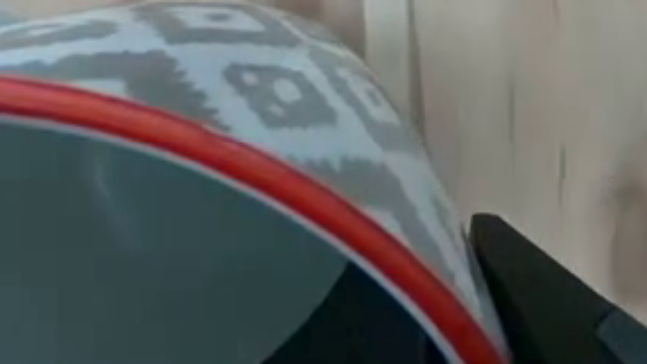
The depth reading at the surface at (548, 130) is 0.17 meters.
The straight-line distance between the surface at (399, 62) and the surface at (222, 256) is 0.07 meters.
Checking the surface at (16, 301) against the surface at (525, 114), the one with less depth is the surface at (16, 301).
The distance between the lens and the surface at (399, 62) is 0.17 meters.
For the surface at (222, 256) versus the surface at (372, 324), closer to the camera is the surface at (372, 324).
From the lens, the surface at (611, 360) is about 0.06 meters away.
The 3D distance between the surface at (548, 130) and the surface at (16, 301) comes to 0.12 meters.
